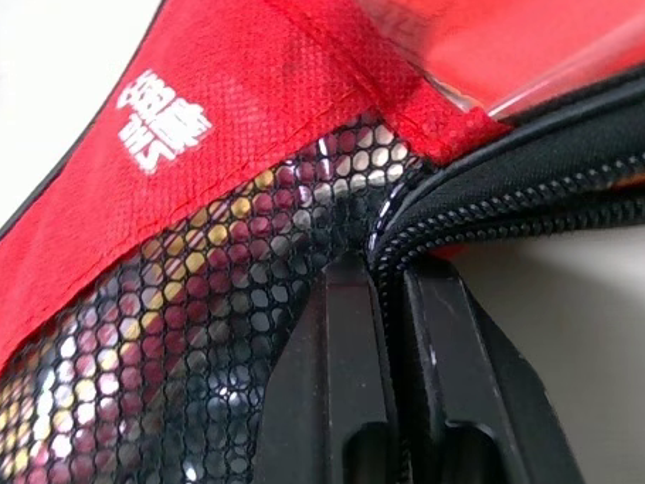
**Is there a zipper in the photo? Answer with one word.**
Yes

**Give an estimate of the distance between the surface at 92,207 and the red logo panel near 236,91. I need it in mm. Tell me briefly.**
Roughly 39 mm.

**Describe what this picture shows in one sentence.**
A close-up shows black gripper fingers at the zipper edge of a red bag with white lettering and a black mesh section, with shiny, colourful packaging visible through the mesh.

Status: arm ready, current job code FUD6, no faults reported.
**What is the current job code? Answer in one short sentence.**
The current job code is FUD6.

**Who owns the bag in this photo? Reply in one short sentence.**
I can't tell from the photo who owns it.

